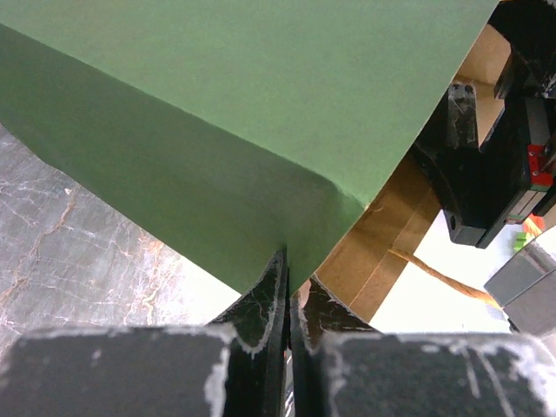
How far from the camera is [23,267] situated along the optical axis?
0.267 metres

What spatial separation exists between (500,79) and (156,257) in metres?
0.275

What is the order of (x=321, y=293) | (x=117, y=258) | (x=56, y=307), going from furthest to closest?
(x=117, y=258) > (x=56, y=307) > (x=321, y=293)

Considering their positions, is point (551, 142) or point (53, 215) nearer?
point (551, 142)

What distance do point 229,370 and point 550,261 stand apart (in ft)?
0.324

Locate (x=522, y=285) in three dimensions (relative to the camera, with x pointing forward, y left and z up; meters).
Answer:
(0.107, -0.072, -0.023)

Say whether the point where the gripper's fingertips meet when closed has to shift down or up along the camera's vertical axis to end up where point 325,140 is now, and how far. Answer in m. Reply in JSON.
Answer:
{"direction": "up", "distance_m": 0.036}

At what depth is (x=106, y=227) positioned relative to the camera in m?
0.298

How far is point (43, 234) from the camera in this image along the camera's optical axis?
10.83 inches

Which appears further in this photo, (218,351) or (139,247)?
(139,247)

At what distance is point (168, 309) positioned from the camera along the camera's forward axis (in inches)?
12.67

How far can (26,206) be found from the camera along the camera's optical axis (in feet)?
0.885

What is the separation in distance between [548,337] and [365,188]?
79 mm

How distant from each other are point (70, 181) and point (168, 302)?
12.4 cm

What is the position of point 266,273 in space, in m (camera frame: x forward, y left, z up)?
(0.113, 0.003, -0.019)

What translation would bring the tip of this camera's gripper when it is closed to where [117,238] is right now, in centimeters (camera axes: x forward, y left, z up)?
(15.3, 13.1, -0.5)

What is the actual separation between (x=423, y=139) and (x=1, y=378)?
204mm

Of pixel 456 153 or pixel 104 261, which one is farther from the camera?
pixel 104 261

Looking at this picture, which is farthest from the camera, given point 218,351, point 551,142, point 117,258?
point 117,258

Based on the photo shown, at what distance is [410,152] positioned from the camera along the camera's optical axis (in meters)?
0.213

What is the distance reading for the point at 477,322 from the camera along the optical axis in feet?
1.931

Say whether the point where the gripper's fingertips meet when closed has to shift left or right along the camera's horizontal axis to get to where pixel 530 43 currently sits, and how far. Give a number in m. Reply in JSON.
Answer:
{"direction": "right", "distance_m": 0.074}

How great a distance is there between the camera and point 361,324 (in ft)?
0.251

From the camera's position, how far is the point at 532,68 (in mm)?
113

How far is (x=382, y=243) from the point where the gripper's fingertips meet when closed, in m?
0.086

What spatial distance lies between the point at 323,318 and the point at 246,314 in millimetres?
17

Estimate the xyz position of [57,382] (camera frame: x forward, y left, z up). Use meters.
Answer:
(0.031, 0.018, -0.014)
